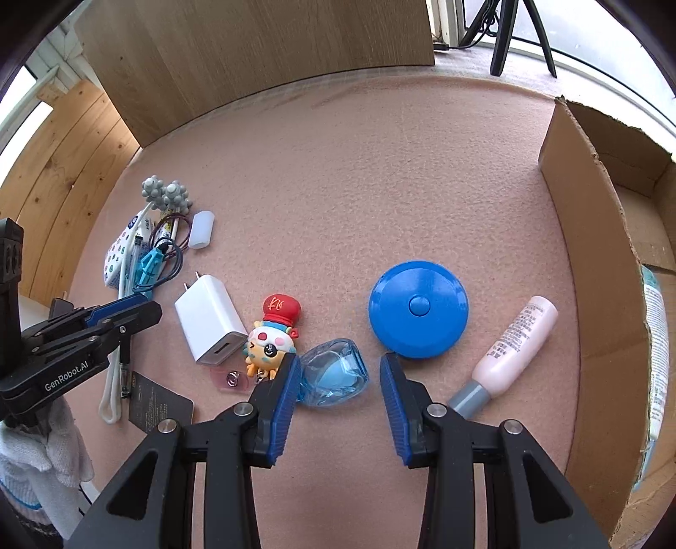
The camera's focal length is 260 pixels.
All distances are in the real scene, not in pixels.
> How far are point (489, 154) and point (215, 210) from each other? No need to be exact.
about 23cm
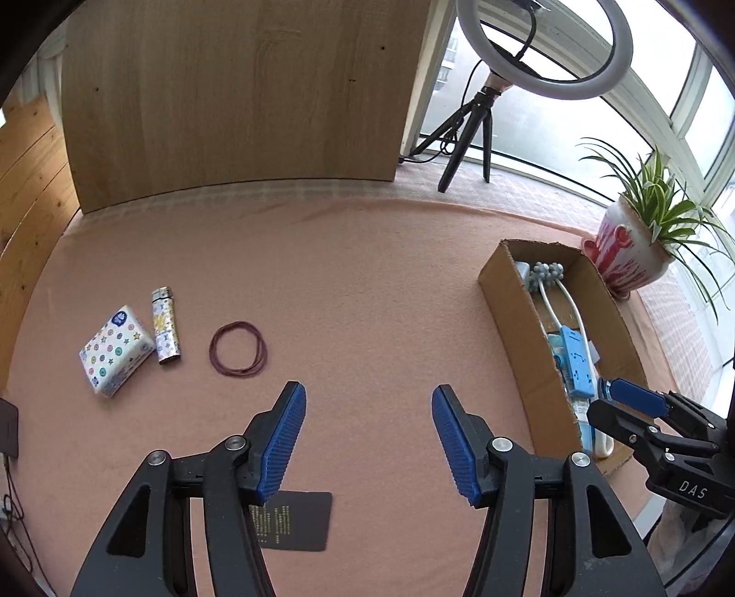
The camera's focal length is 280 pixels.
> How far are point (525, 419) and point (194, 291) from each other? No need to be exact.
about 35cm
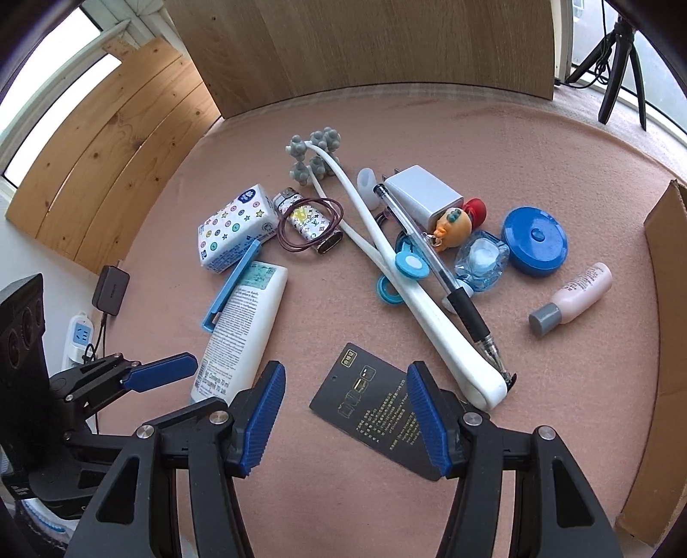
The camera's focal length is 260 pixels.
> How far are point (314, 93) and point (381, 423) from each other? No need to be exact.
about 43cm
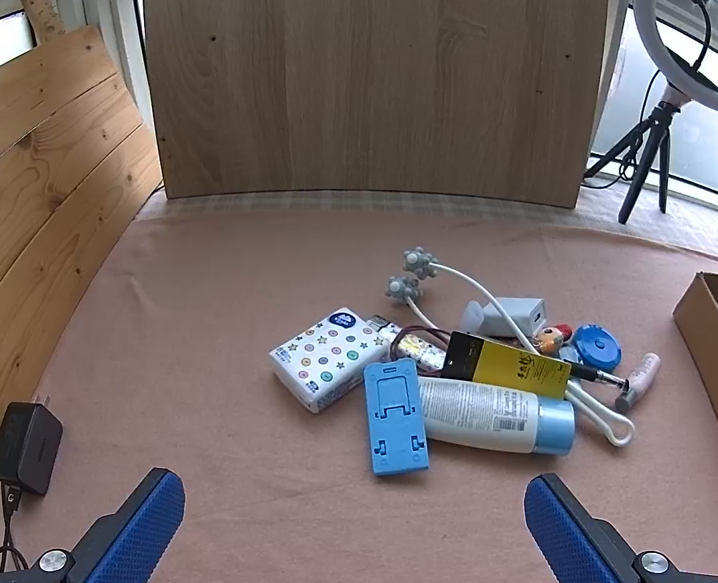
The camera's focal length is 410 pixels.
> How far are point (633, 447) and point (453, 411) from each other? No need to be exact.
about 16cm
